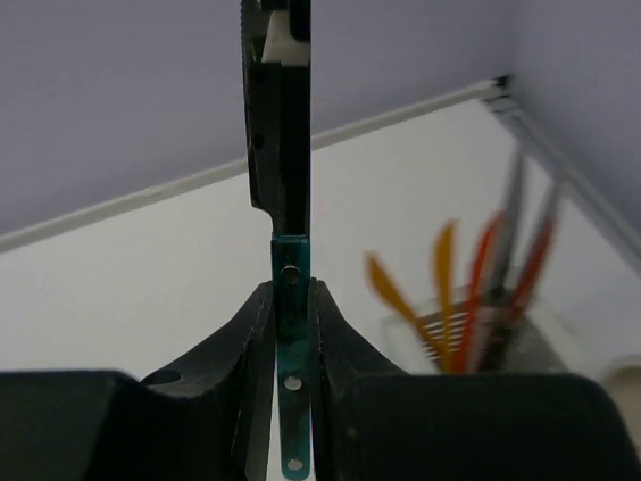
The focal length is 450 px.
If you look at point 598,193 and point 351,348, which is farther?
point 598,193

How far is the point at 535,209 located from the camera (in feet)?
1.63

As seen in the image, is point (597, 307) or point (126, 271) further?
point (126, 271)

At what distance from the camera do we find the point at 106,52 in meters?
0.50

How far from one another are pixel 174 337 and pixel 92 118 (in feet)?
1.01

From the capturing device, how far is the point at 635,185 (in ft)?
1.68

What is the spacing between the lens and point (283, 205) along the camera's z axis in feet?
0.39

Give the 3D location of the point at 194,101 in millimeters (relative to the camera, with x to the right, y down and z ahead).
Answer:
(-163, -180, 575)

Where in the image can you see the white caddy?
(508,343)

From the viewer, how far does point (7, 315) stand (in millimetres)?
535

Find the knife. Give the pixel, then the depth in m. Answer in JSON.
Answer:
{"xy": [289, 289], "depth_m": 0.128}

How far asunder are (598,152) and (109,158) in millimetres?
638

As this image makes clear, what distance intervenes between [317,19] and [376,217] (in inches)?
9.50

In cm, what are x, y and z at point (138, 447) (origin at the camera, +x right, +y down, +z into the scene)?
(-1.7, 1.9, 4.0)

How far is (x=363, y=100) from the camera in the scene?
0.63 meters

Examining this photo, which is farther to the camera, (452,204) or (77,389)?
(452,204)

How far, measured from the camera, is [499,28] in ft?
1.88

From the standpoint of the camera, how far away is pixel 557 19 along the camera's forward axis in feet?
1.90

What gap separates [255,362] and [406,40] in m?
0.56
